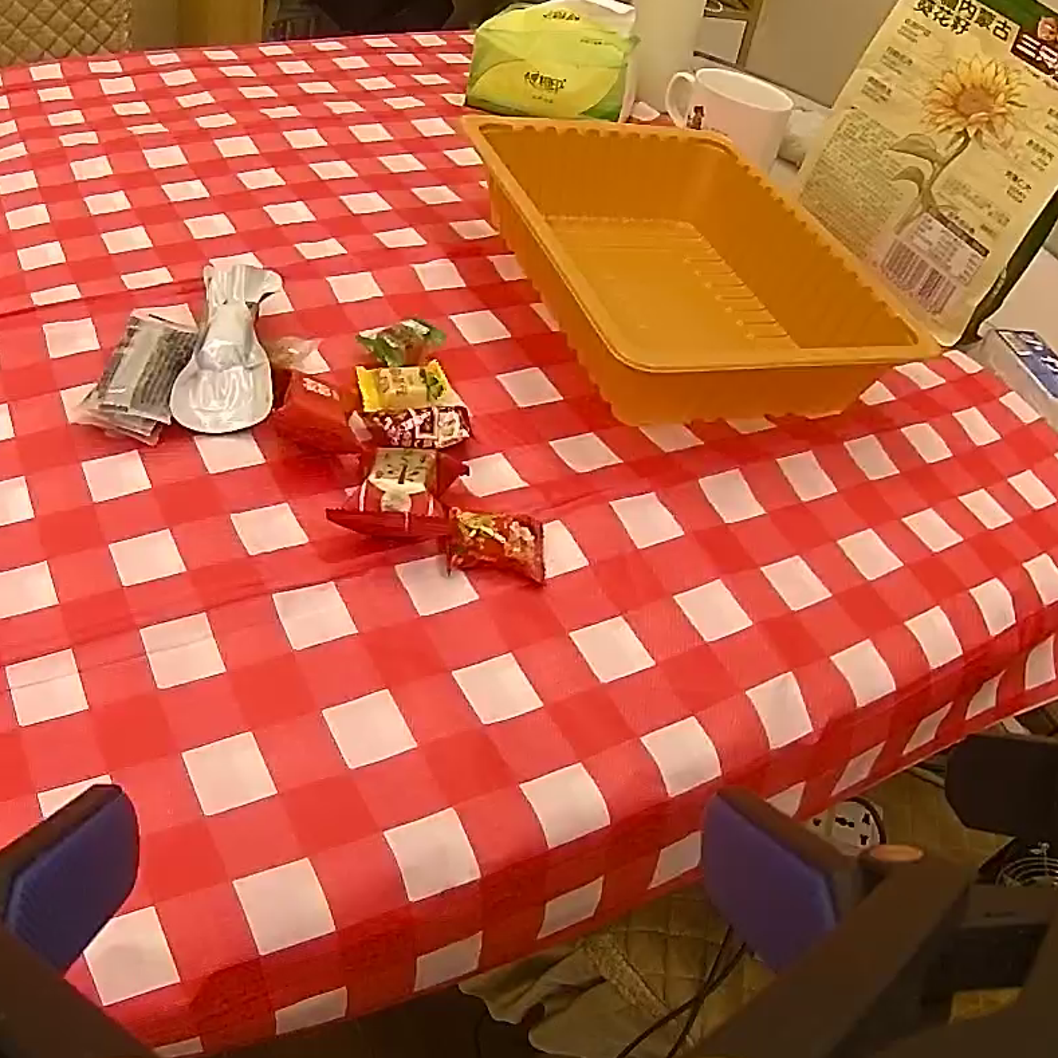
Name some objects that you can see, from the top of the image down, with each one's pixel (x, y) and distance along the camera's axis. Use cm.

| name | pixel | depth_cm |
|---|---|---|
| white mug | [751, 111] | 69.5 |
| orange plastic tray | [685, 284] | 62.9 |
| silver wrapped spoon | [225, 388] | 46.5 |
| grey plastic packet | [132, 397] | 45.4 |
| red candy | [314, 413] | 45.3 |
| red candy | [433, 427] | 47.6 |
| red candy | [400, 496] | 41.7 |
| red candy | [512, 542] | 42.6 |

